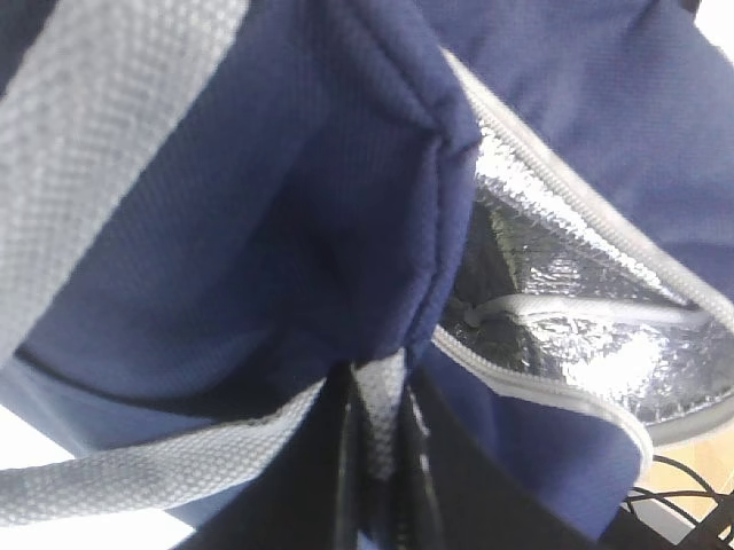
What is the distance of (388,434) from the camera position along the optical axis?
0.098 m

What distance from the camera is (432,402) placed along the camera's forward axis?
3.83 inches

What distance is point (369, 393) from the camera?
101 millimetres

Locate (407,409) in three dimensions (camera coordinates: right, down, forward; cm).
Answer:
(0.7, 2.6, 9.6)

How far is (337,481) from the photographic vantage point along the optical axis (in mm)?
76

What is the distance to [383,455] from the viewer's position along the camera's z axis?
0.340 ft

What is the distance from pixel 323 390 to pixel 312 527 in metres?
0.040

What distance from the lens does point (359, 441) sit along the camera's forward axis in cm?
8.5

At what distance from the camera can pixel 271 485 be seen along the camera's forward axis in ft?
0.243

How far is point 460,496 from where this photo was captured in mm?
71

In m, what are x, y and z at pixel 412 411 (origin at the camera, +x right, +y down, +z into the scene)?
(0.008, 0.026, 0.094)

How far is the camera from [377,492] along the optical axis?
0.324 ft

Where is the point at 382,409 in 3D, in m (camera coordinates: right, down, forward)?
(0.003, 0.028, 0.102)
